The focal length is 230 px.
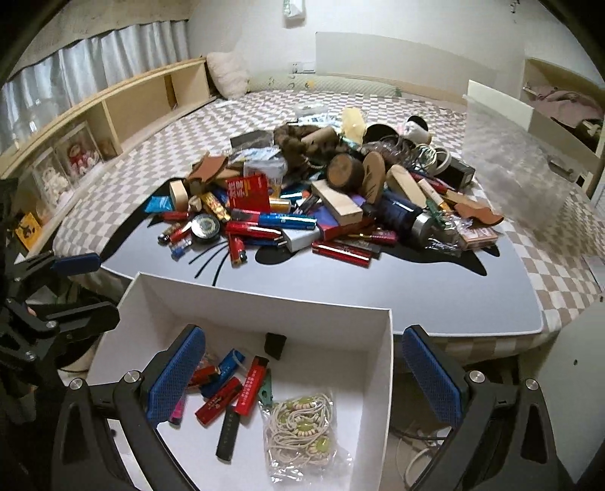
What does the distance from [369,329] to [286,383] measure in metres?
0.125

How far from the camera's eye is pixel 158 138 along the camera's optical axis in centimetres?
70.3

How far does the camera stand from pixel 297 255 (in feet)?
1.012

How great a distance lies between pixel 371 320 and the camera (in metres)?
0.214

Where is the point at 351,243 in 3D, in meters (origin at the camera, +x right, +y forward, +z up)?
(0.063, 0.309, 0.021)

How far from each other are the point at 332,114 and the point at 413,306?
81.3 centimetres

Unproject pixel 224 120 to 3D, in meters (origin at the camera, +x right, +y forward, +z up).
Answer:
(-0.324, 0.785, 0.567)

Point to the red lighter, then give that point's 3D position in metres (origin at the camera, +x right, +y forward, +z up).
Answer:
(236, 250), at (-0.091, 0.305, 0.011)

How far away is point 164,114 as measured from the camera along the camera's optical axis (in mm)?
973

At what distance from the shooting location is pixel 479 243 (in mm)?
294

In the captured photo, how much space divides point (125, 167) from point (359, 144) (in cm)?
72.7

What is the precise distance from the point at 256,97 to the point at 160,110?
574 millimetres

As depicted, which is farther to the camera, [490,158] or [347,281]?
[490,158]

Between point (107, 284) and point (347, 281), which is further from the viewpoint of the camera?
point (107, 284)

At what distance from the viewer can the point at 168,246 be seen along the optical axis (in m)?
0.329

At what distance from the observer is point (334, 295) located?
0.264 m

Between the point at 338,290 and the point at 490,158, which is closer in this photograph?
the point at 338,290

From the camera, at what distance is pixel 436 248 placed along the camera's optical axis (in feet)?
0.977
